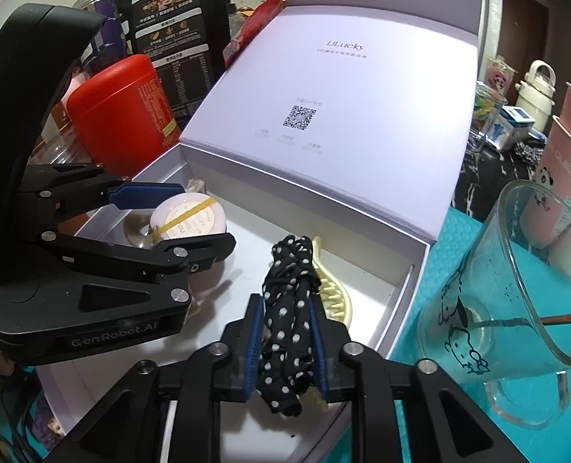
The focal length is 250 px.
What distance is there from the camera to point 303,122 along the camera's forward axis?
0.157 metres

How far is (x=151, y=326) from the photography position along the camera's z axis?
7.5 cm

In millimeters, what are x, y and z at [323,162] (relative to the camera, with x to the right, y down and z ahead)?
(24, -43, 146)

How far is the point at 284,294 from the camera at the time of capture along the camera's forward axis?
0.106m

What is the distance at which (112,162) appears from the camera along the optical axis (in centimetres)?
18.9

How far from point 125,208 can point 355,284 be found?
6.45 inches

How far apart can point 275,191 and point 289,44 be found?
150 millimetres

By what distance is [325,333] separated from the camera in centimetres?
8.0

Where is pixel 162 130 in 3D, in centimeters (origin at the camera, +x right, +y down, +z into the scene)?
(-12.0, -9.9, 20.4)

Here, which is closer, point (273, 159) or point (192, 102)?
point (273, 159)

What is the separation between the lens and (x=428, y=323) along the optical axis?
11.7 centimetres

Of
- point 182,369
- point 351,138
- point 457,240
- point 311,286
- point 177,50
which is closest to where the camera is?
point 182,369

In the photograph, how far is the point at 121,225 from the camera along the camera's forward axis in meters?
0.184

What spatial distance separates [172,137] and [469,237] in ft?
0.968

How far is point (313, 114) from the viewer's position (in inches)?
6.13

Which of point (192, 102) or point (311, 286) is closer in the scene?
point (311, 286)

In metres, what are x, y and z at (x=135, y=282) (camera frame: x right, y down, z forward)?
(-0.055, 0.019, 0.077)

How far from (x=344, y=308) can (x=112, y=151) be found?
0.236m

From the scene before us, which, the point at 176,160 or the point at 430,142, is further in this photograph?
the point at 176,160

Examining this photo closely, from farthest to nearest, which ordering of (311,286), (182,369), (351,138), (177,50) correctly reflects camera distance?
(177,50)
(351,138)
(311,286)
(182,369)

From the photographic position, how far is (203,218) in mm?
152

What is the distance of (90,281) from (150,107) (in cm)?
18.7

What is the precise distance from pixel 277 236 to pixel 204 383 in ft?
0.474
